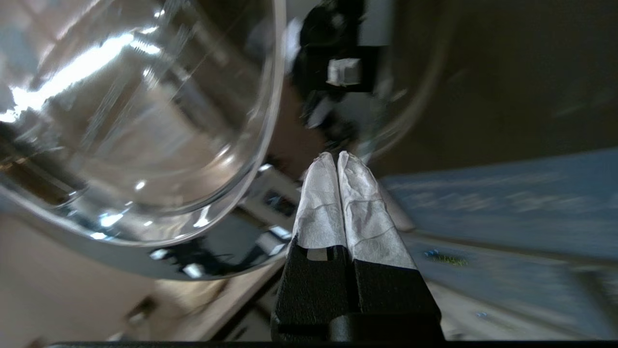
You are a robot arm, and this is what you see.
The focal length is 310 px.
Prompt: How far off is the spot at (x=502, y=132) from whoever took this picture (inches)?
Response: It's 8.4 inches away.

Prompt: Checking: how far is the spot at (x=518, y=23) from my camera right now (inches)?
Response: Roughly 6.5 inches.

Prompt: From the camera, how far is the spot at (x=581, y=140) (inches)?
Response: Roughly 7.1 inches from the viewpoint.

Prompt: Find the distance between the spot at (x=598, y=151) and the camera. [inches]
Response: It's roughly 7.0 inches from the lens.

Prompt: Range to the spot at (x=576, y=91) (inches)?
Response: It's about 6.5 inches away.

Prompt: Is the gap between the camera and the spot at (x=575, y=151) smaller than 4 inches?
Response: no

